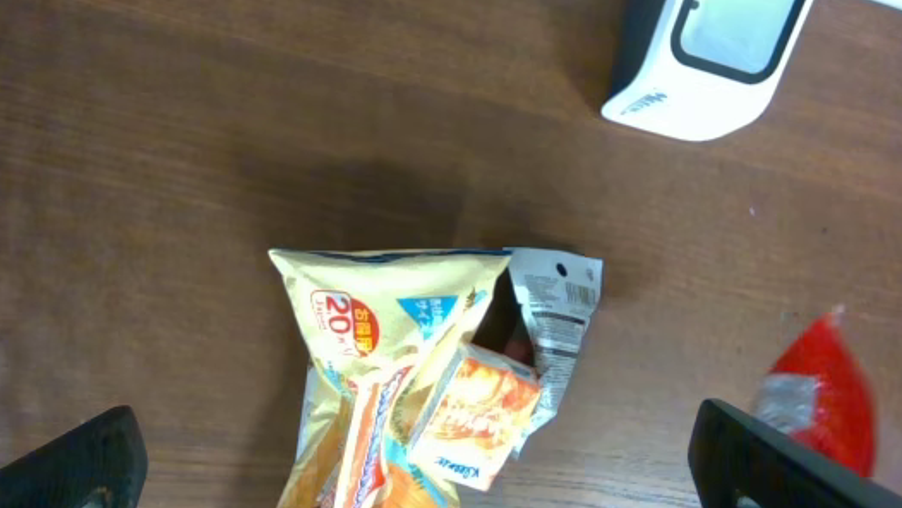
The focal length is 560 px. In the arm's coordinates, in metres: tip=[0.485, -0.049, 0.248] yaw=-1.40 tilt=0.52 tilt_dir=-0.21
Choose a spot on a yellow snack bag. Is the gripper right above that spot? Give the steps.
Yellow snack bag: at (388, 306)
Going straight down, the gripper lands at: (341, 314)
Offset right in the picture: about 0.024 m
Offset up in the picture: about 0.003 m
Picture right, in the arm's axes = (cos(yaw), sin(yaw)) = (cos(-1.40), sin(-1.40)) = (0.170, -0.985)
Picture up, in the arm's axes = (-sin(yaw), cos(yaw)) = (0.985, 0.170)
Move = offset right * picture right + offset up * picture up = 0.024 * (0.170, -0.985) + 0.003 * (0.985, 0.170) = (0.007, -0.023) m
Goal = tip + move = (0.485, -0.049) + (0.007, -0.023) = (0.492, -0.072) m
Length of the move = sqrt(0.007^2 + (-0.023)^2) = 0.024 m
Lined up (within 0.02 m)? 0.024 >= 0.02, so no
